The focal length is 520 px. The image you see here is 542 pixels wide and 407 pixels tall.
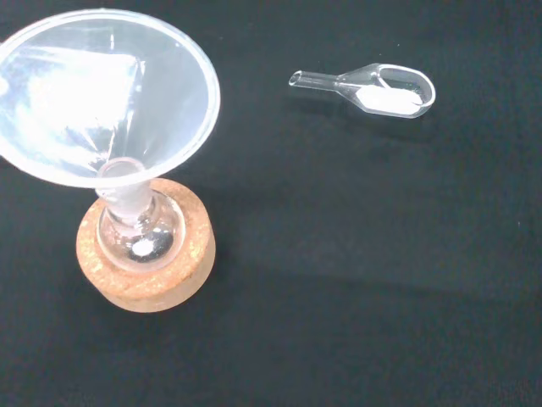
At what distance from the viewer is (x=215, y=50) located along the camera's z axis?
41.6 centimetres

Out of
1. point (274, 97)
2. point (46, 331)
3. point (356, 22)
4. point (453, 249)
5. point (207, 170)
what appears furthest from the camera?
point (356, 22)

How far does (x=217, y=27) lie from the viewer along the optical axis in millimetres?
428

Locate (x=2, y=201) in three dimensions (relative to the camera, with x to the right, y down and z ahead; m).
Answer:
(-0.181, -0.002, 0.349)

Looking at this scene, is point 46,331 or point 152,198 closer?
point 152,198

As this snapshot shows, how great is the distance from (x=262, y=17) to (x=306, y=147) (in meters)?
0.135

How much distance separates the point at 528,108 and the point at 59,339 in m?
0.357

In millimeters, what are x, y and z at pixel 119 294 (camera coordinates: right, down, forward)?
(-85, 50, 289)

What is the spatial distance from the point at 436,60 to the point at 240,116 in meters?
0.162

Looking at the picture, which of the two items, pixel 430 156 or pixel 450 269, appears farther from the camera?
pixel 430 156

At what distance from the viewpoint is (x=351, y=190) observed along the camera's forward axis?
35.3cm

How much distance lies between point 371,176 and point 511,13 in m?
0.206

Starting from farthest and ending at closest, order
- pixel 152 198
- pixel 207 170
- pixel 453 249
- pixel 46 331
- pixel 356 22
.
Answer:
1. pixel 356 22
2. pixel 207 170
3. pixel 453 249
4. pixel 46 331
5. pixel 152 198

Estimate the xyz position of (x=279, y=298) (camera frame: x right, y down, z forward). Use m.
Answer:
(0.004, 0.058, 0.316)

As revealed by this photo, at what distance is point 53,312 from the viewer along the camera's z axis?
31.3 centimetres

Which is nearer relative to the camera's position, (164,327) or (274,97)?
(164,327)

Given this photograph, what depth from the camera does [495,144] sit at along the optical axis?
0.371 m

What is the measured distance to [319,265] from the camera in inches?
12.85

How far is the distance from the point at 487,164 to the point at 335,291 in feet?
0.474

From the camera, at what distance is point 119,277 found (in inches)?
11.54

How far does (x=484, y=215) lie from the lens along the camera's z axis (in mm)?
343

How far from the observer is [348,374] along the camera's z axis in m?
0.294

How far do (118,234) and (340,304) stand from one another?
0.137 m
